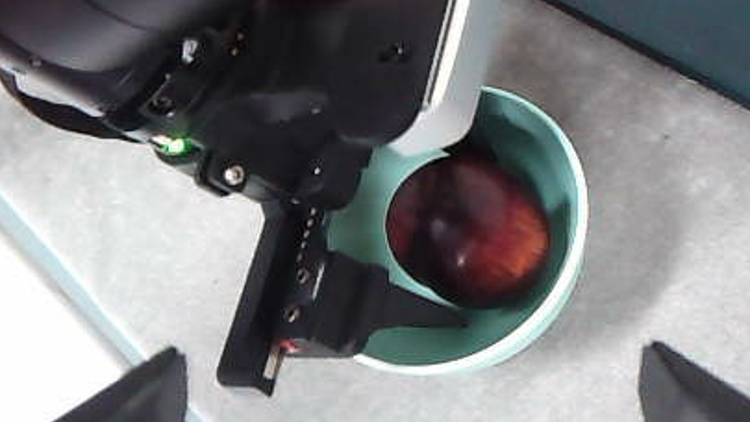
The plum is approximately 6.2 centimetres in width.
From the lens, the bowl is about 31.8 centimetres away.
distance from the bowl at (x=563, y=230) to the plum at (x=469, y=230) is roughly 3.9 centimetres
